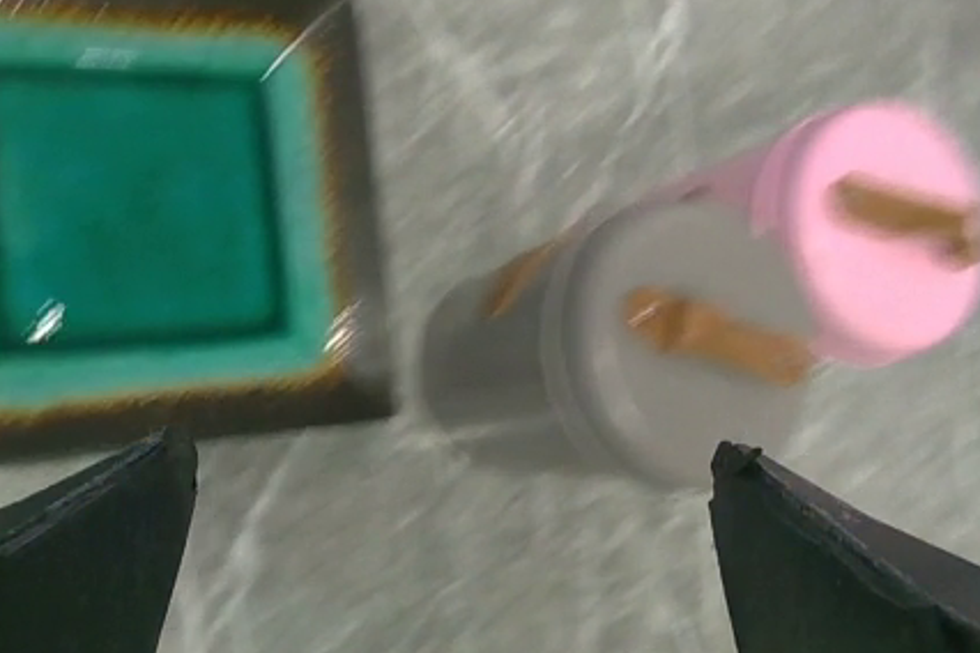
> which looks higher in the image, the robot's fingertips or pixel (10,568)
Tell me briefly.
In the image, the robot's fingertips appear higher than pixel (10,568).
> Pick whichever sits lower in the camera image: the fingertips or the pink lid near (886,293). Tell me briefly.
The fingertips are lower in the camera image.
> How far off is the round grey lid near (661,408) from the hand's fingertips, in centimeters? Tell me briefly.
Estimated at 16.8 cm.
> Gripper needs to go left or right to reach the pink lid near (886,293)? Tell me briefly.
Right!
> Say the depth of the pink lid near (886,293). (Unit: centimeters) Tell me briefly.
Its depth is about 35.7 cm.
